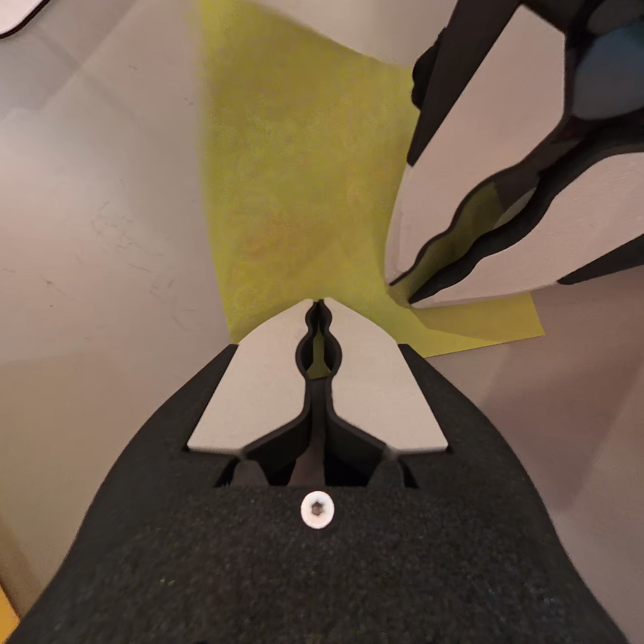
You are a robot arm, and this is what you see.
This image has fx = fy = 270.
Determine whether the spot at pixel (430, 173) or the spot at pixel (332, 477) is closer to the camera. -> the spot at pixel (430, 173)
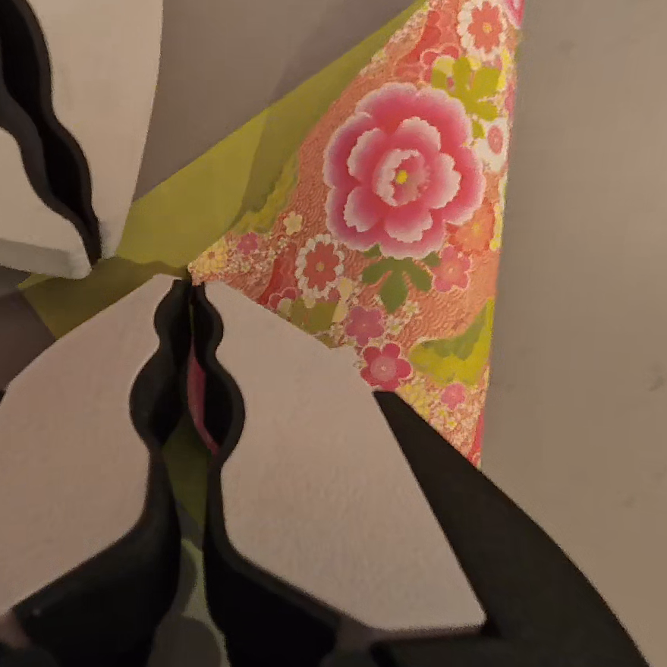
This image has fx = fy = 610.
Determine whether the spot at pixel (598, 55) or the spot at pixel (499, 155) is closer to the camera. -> the spot at pixel (499, 155)
